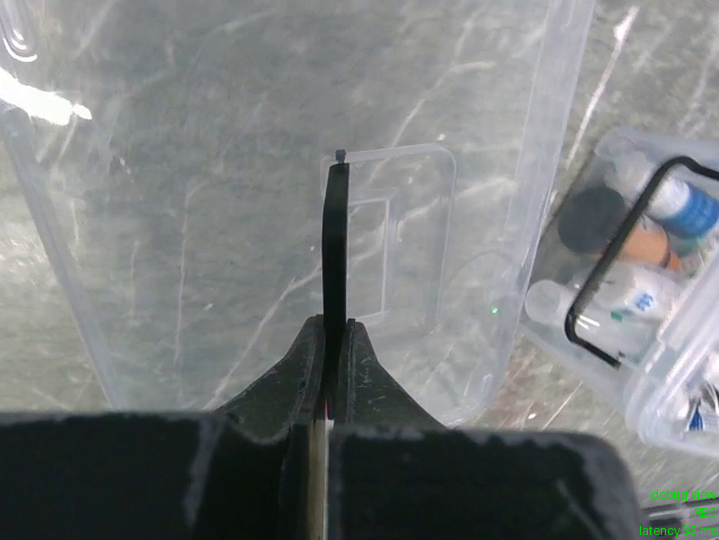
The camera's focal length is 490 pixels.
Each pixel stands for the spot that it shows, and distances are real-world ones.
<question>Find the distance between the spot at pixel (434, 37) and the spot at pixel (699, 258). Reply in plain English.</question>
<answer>Around 24.6 cm, point to point.</answer>
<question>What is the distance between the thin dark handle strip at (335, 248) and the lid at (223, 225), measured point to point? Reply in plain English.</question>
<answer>Estimated: 14.0 cm.</answer>
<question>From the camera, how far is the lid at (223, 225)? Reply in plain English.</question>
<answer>I'd estimate 24.3 cm.</answer>
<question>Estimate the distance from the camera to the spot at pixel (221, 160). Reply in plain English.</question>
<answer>Estimated at 23.1 cm.</answer>
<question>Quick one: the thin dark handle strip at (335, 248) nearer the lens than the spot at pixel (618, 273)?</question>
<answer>yes</answer>
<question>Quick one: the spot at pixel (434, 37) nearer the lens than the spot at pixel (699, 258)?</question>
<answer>yes</answer>
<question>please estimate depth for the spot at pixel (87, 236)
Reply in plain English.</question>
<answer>Approximately 22.0 cm.</answer>
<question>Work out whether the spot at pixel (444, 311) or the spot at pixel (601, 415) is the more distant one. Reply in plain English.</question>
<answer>I think the spot at pixel (601, 415).</answer>
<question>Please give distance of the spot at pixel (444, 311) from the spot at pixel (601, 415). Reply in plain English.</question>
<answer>24.5 cm or so.</answer>
